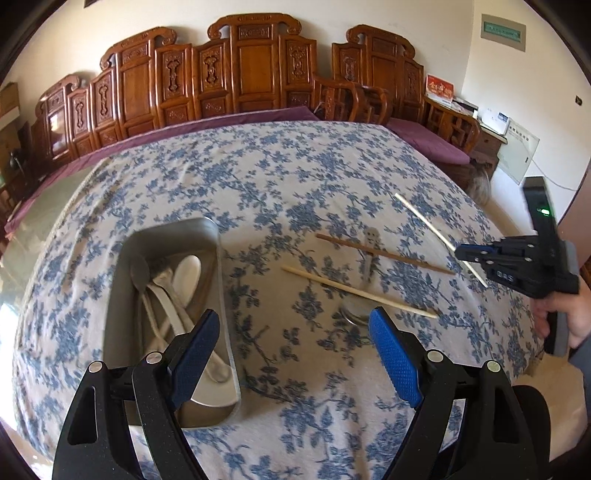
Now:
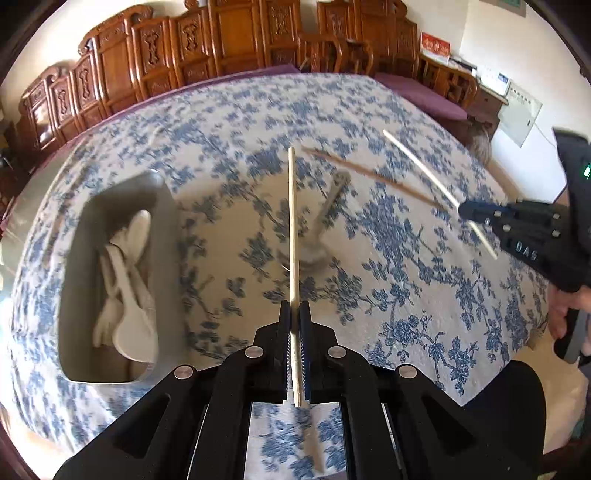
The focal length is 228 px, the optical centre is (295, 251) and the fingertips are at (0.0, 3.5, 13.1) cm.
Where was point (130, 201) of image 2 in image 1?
[176, 243]
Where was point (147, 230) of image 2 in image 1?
[197, 276]
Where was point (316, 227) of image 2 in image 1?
[356, 283]
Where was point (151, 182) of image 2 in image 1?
[201, 228]
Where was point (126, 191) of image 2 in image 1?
[173, 233]
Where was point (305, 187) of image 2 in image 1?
[343, 244]
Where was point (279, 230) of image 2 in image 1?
[326, 285]
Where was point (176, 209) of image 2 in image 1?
[223, 257]
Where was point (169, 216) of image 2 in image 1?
[224, 266]
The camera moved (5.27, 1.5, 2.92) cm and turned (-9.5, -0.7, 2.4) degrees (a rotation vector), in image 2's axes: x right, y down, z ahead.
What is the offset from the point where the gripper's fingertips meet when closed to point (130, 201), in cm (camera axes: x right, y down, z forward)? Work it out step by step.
Same point in image 1: (176, 243)
Lens distortion: too large to triangulate
Depth by eye ≈ 21.4 cm
Right of the camera ≈ -19.7 cm
Down from the camera ≈ -6.0 cm
Offset = (right, down, depth) - fingertips = (-19.7, -6.0, 21.4) - (0.0, 3.5, 13.1) = (-19.7, -9.5, 8.3) cm
Would closing now pinch that exact spot? no
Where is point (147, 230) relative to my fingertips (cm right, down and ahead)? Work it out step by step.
Same point in image 1: (197, 276)
Lens distortion: too large to triangulate
Depth by eye ≈ 19.8 cm
Right of the camera ≈ -15.3 cm
Down from the camera ≈ -2.2 cm
Offset = (right, down, depth) - fingertips = (-15.3, -2.2, 19.8) - (0.0, 3.5, 13.1) = (-15.3, -5.7, 6.7) cm
Would closing now pinch that exact spot? no
